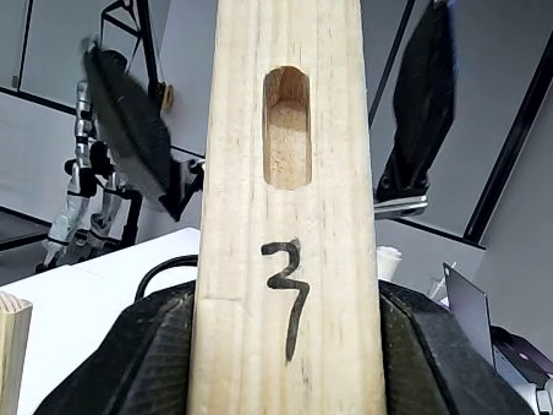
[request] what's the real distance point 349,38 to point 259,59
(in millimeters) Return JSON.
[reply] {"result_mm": 25}
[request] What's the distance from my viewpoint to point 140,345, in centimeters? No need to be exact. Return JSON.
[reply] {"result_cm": 6}
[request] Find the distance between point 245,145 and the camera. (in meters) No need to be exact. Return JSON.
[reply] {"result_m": 0.09}
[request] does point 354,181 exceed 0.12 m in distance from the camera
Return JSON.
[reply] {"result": false}
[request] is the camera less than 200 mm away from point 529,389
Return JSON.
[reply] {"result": false}
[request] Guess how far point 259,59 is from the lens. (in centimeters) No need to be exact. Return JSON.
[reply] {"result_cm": 10}
